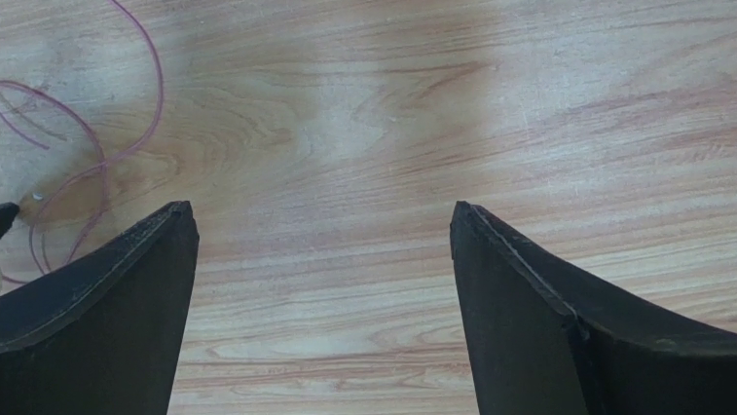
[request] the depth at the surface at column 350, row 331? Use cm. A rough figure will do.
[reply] 28 centimetres.
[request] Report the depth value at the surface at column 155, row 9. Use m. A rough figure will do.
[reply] 0.24 metres.
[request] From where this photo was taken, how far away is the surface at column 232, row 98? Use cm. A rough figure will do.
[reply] 25 centimetres.
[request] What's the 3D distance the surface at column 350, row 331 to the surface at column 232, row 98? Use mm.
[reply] 112 millimetres.
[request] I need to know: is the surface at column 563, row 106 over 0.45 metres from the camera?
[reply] No.
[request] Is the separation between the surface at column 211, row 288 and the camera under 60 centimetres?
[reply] Yes.
